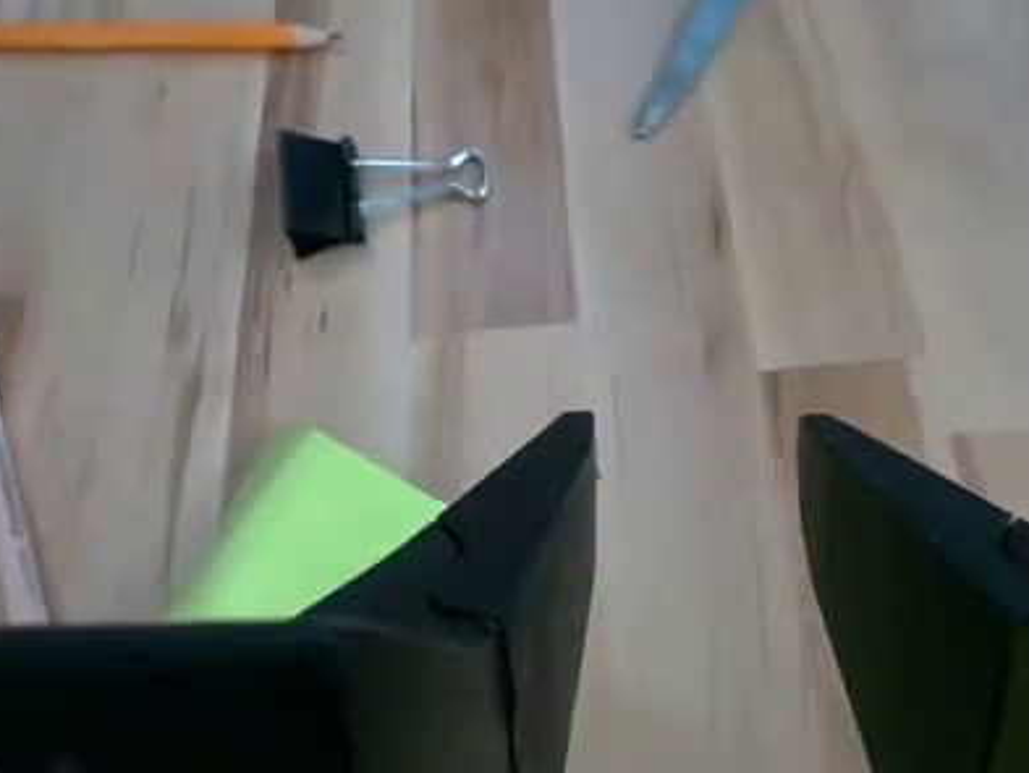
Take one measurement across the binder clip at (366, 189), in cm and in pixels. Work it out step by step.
Physical size ≈ 5.5 cm
Opposite edges: (284, 195), (491, 181)
Size in pixels = sqrt((491 - 284)^2 + (195 - 181)^2) = 207 px
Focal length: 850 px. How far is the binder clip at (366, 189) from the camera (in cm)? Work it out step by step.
Depth = focal length * physical size / size in pixels = 850 * 5.5 / 207 = 22.6 cm
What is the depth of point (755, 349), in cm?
21.8
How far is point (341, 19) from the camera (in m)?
0.267
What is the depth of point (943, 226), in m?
0.235
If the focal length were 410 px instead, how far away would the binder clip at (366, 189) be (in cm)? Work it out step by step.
Depth = focal length * physical size / size in pixels = 410 * 5.5 / 207 = 10.9 cm
